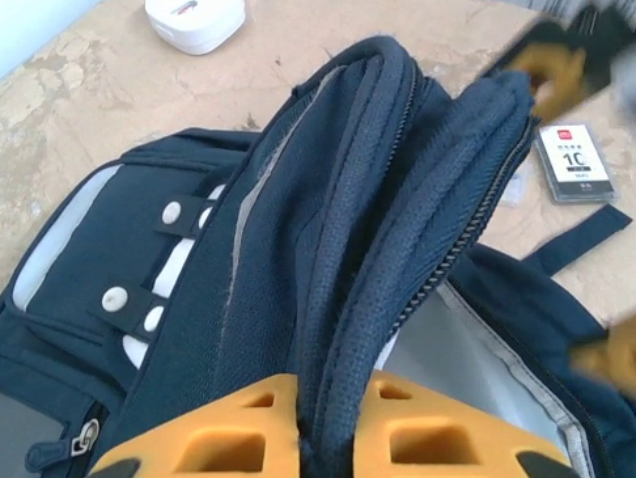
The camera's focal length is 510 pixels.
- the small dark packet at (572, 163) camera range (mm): 450
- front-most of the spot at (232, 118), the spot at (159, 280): spot at (159, 280)
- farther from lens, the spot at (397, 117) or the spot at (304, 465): spot at (397, 117)
